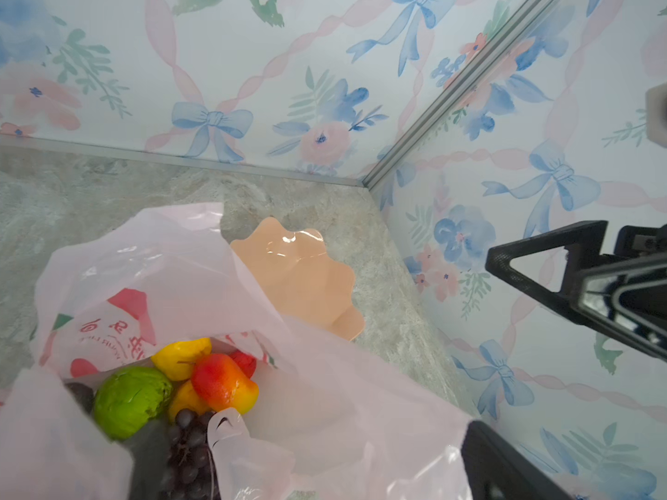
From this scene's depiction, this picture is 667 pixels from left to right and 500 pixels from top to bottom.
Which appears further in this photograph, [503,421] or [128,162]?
[503,421]

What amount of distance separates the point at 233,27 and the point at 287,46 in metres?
0.093

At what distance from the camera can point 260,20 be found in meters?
0.456

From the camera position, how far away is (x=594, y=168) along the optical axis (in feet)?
1.968

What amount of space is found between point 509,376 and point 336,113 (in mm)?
675

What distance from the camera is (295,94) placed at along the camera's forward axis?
1.929 ft

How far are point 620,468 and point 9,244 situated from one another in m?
1.020

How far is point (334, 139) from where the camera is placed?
2.433ft

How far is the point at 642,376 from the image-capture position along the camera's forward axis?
56.2cm

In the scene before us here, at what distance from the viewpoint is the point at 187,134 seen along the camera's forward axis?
21.72 inches

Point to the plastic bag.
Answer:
(169, 263)

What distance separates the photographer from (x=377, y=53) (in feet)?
1.950

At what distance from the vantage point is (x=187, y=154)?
0.583 meters

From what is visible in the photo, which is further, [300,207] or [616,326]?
[300,207]

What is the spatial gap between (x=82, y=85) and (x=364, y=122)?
531 mm

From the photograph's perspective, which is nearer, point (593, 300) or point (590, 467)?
point (593, 300)

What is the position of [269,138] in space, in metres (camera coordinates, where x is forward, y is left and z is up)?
(0.648, 0.137, 0.219)

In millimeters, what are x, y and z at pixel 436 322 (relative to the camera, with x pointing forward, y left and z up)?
(841, -273, -184)
